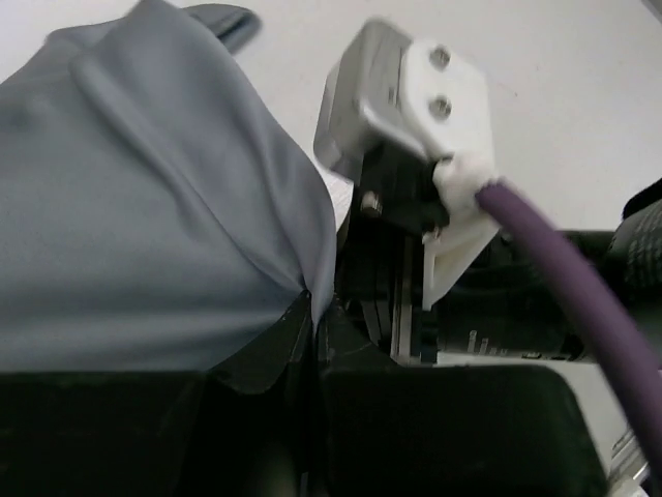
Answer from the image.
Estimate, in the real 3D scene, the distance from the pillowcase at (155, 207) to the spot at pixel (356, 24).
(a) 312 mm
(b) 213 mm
a
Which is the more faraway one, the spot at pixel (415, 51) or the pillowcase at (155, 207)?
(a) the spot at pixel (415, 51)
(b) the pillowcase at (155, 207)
b
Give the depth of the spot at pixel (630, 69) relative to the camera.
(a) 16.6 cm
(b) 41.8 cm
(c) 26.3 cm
b
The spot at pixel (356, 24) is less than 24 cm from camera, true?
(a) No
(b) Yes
a
